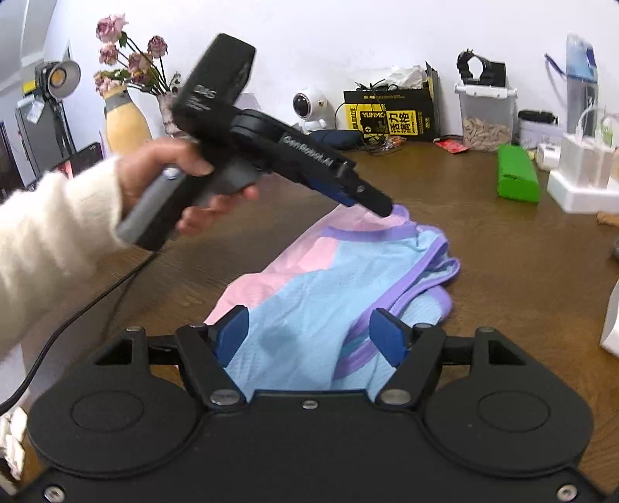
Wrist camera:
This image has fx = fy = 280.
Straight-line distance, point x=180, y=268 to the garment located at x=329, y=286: 0.194 m.
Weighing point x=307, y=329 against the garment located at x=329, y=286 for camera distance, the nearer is point x=307, y=329.
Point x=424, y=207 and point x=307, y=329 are 0.211 m apart.
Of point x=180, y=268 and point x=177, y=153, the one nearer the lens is point x=177, y=153.
